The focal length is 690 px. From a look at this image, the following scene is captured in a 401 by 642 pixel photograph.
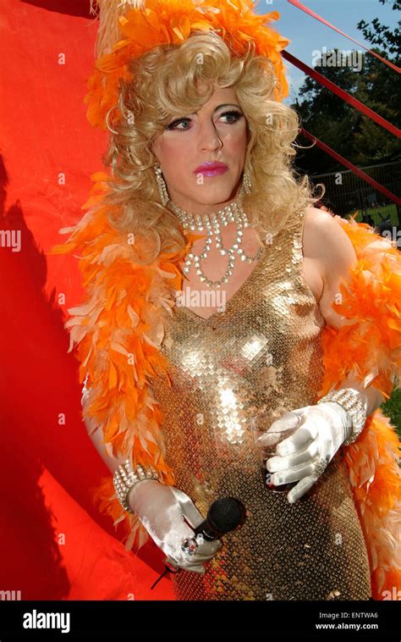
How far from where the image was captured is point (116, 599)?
2.12 metres

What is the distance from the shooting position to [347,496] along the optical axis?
4.89 feet

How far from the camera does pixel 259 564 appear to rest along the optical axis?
1.41m

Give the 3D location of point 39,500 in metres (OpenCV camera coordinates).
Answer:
(-0.45, 0.50, 1.93)

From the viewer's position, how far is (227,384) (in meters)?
1.41

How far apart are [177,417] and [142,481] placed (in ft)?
0.51

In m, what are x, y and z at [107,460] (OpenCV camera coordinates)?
(-0.21, 0.32, 1.57)

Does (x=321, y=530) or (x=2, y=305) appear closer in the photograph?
(x=321, y=530)

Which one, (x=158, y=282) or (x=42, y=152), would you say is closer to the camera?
(x=158, y=282)

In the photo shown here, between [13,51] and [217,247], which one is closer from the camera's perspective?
[217,247]

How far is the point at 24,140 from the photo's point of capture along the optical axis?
6.36 ft

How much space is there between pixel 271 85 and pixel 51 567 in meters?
1.41

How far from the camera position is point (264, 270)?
148cm

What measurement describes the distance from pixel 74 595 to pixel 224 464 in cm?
87

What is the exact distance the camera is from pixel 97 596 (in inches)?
81.5

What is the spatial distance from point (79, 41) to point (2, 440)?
46.6 inches

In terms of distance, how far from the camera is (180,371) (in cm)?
145

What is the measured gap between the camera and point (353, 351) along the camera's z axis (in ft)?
4.81

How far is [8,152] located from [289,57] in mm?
1531

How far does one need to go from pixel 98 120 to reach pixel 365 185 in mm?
5397

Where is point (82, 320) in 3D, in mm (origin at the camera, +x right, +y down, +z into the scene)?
(-273, -1, 1603)
